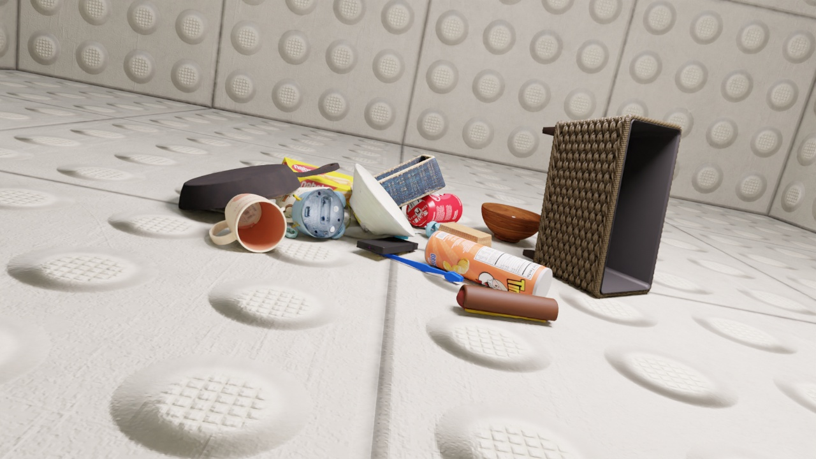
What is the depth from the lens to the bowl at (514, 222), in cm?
134.3
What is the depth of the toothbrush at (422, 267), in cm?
99.9
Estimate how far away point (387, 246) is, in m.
1.05
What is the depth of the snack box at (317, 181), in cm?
134.8
